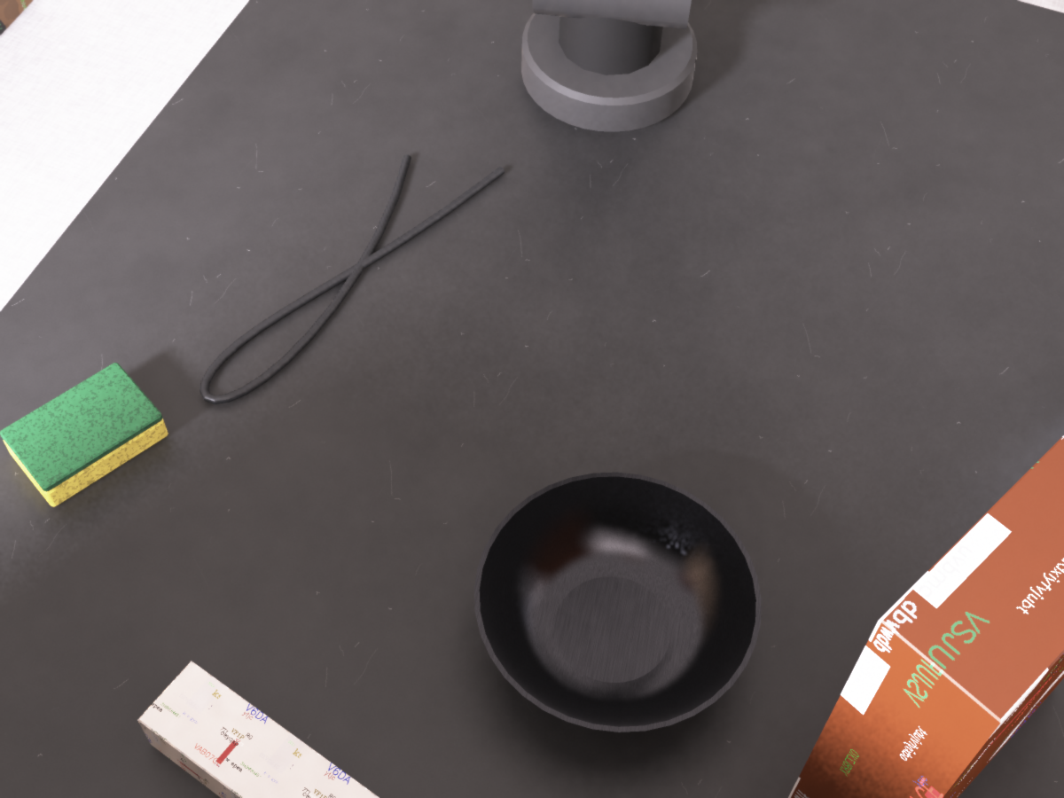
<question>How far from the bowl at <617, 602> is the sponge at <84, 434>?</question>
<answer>Straight line: 348 mm.</answer>
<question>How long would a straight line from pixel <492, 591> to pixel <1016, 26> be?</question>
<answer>682 mm</answer>
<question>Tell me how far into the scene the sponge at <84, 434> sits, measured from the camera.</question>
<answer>I'd estimate 890 mm.</answer>
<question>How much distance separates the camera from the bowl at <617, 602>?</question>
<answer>I'd say 855 mm.</answer>
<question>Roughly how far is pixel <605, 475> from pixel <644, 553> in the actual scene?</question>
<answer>My estimate is 56 mm.</answer>
